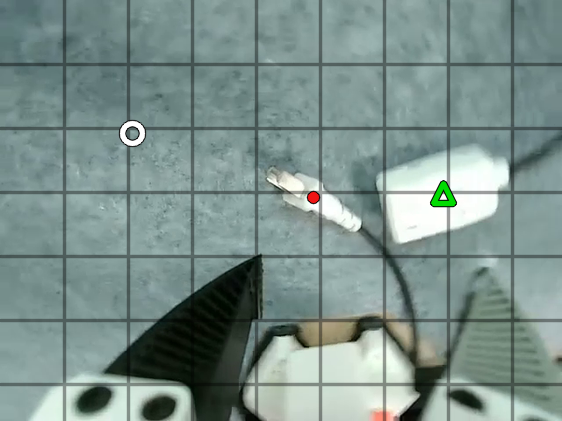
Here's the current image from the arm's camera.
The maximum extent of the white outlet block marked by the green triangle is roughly 5.7 cm.
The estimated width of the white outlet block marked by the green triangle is 3.5 cm.
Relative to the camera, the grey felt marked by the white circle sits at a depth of 17.7 cm.
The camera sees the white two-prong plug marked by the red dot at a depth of 17.8 cm.
